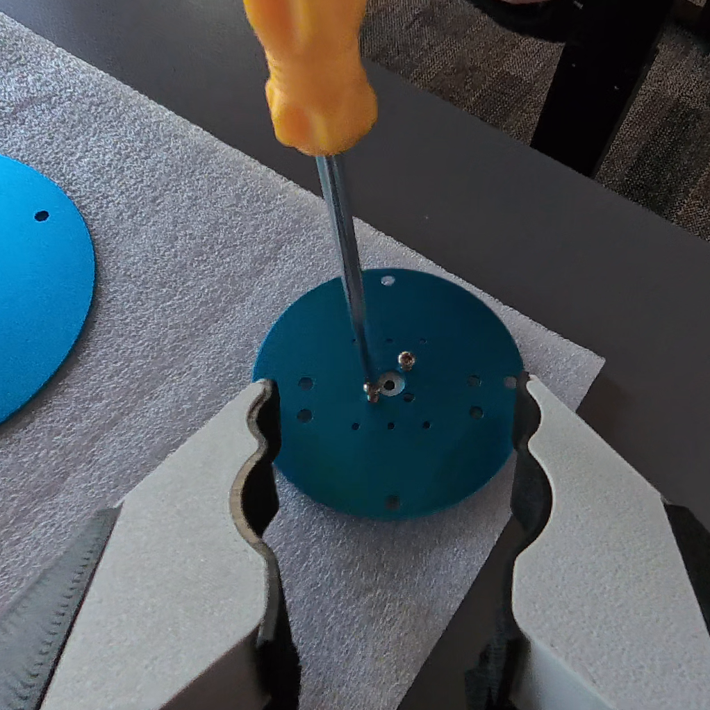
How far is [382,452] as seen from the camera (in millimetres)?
153

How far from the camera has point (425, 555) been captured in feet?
0.471

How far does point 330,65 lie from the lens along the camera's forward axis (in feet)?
0.279

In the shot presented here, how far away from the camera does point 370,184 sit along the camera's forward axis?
213 mm

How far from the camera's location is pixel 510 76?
135.1cm

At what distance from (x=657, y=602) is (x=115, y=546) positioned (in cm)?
7.8

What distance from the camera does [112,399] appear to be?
16.8 centimetres

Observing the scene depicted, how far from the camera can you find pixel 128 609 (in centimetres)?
7.3

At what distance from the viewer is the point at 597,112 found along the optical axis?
1.973 ft

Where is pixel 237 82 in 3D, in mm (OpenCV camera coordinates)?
(-44, -102, 239)

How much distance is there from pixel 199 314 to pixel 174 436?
0.041m

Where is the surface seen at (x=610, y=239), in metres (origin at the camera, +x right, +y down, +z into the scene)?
(0.092, -0.039, 0.202)

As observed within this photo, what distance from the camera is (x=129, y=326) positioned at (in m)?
0.180

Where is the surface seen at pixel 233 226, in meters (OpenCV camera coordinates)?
(-0.040, -0.040, 0.200)
